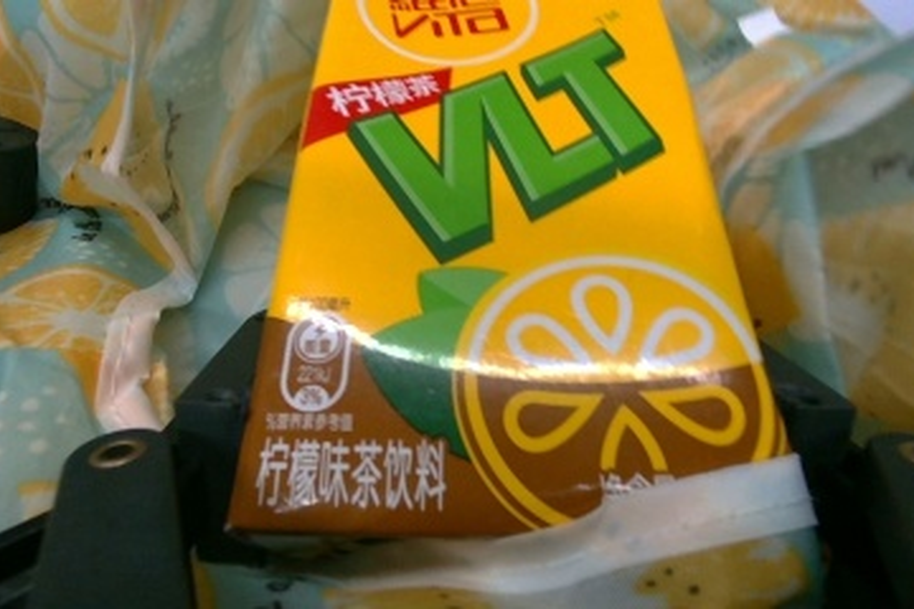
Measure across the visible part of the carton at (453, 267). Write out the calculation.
Physical size ~ 5.5 cm
Edge pixels: (280, 267), (735, 267)
Apparent size = 735 - 280 = 455 px
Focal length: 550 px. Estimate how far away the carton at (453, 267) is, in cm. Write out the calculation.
Distance from the camera = focal length * physical size / apparent size = 550 * 5.5 / 455 = 6.6 cm
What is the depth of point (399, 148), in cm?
7.3
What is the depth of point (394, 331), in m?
0.063
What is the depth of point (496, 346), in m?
0.062
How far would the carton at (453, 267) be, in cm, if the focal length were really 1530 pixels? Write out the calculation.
Distance from the camera = focal length * physical size / apparent size = 1530 * 5.5 / 455 = 18.5 cm
